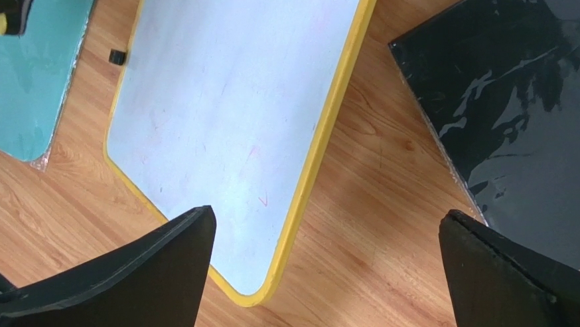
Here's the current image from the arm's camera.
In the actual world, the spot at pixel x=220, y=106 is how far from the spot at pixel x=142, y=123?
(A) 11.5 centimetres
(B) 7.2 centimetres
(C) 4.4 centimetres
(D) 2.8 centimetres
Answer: A
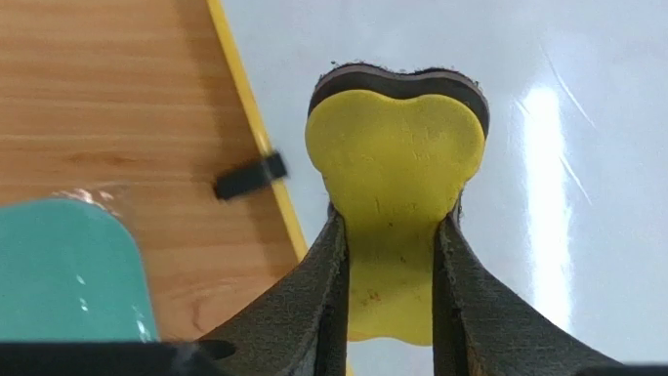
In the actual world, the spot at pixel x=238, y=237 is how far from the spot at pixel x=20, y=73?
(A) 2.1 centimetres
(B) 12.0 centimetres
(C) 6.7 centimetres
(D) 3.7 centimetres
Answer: B
